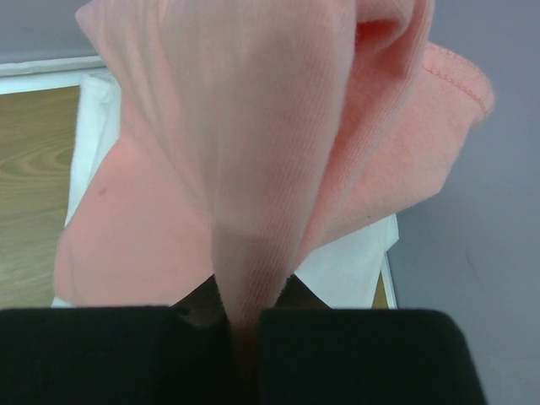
Measured sideways from the fingers, the position of the pink cloth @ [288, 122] is 0.9 centimetres to the right.
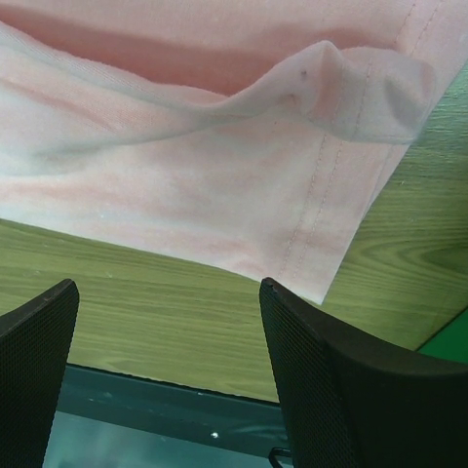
Measured sideways from the fingers, the position of the pink cloth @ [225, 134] is 2.5 centimetres to the right.
